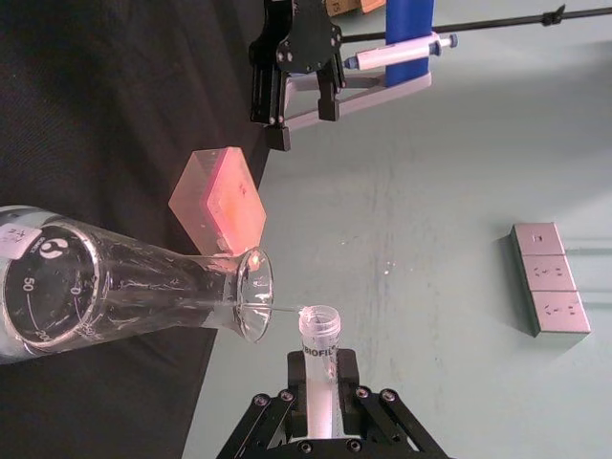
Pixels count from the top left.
Work out whether the spot at pixel (169, 370) or the spot at pixel (132, 265) is the more distant one.
Answer:
the spot at pixel (169, 370)
Guess how far the spot at pixel (467, 234) is from the lens. Give it in m.
Answer:
0.883 meters
Of the spot at pixel (112, 113) and the spot at pixel (169, 324), which has the smaller depth?
Answer:
the spot at pixel (169, 324)
If I drew a straight line from the spot at pixel (377, 343) to the spot at pixel (467, 234), how long would it be? Give it in m.
Answer:
0.342 meters
how far away is the spot at pixel (377, 343) from the camera in this shot
Give it in m.
Answer:
0.769 meters
depth of the spot at pixel (301, 159)
Give it in m.
Answer:
1.137 meters
